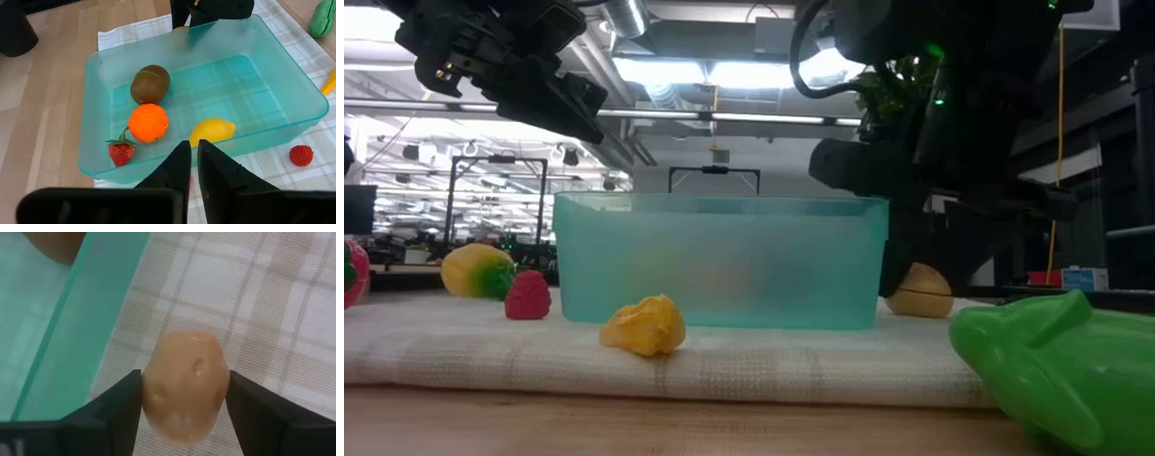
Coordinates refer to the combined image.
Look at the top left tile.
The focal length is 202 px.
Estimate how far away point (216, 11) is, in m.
0.257
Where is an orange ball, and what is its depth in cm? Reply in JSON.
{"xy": [148, 122], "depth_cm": 25.0}
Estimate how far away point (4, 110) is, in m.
0.356
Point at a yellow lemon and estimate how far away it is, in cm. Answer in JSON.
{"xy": [212, 131], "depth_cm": 22.5}
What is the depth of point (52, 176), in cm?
27.0
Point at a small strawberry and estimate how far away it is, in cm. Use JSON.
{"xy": [120, 152], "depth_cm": 24.2}
